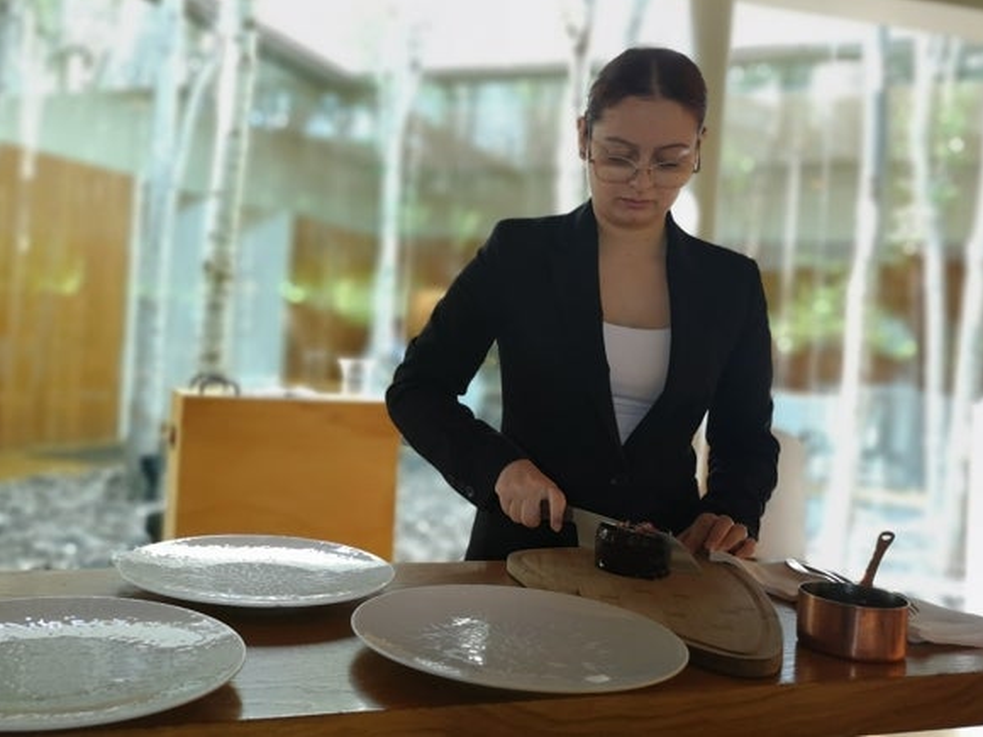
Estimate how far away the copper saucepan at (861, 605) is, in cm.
113.5
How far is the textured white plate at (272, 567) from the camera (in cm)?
126.1
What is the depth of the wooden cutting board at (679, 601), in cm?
118.9
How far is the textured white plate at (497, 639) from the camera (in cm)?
104.5
